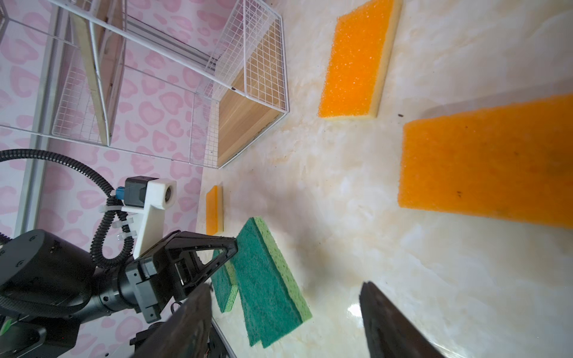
Out of the point at column 75, row 12 and the orange sponge at column 486, row 167, which one is the farther away?
Answer:
the point at column 75, row 12
quick check: the point at column 477, row 288 or the point at column 152, row 214 closer to cam?
Answer:
the point at column 477, row 288
Give me the depth of the point at column 319, row 177. I need it in centimeters. Round it.
Answer:
27 centimeters
how far is it the orange sponge at column 486, row 167 to the point at column 75, row 12
I need it in centimeters. Round it.
Answer:
35 centimeters
For this image, is the camera closer to the point at column 495, row 192 or not, when compared with the point at column 293, row 53? (yes/no)
Answer:
yes
If I'm looking through this camera, how far away is the point at column 453, row 28? I need it in centimeters. Round it.
Answer:
17 centimeters
